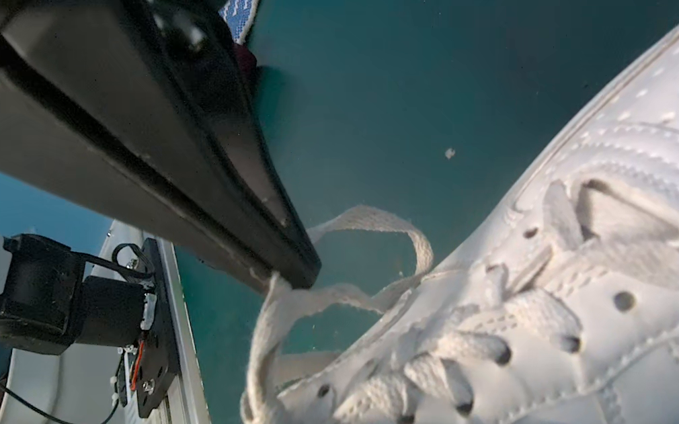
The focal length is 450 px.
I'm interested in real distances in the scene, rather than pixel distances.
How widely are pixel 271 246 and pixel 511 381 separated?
6.1 centimetres

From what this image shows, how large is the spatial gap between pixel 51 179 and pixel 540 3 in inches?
8.16

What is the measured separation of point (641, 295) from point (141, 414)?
18.22 inches

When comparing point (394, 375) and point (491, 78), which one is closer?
point (394, 375)

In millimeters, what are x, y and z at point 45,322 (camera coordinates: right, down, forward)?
(-244, 89, 409)

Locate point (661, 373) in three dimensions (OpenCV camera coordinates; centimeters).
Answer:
(6.4, 3.0, 8.1)

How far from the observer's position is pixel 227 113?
0.371ft

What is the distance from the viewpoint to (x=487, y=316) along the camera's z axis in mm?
94

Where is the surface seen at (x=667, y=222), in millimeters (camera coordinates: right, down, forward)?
(64, 2, 81)

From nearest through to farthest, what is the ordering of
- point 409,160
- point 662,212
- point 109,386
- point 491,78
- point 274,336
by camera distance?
point 662,212
point 274,336
point 491,78
point 409,160
point 109,386

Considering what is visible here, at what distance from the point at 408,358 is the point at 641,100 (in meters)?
0.081

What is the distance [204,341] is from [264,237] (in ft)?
1.044

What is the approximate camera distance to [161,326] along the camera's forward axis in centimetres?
45.2

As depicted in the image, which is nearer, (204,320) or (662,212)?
(662,212)

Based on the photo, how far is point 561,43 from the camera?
19.5 centimetres

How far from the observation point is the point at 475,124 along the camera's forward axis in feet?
0.727

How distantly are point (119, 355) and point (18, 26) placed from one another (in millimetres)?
549

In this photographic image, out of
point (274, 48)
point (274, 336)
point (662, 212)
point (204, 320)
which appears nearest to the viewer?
point (662, 212)

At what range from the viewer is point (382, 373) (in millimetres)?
100

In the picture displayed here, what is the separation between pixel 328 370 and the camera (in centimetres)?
11.8

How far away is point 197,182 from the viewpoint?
10.3cm

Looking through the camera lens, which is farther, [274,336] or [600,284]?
[274,336]

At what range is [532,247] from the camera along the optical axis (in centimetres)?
10.2
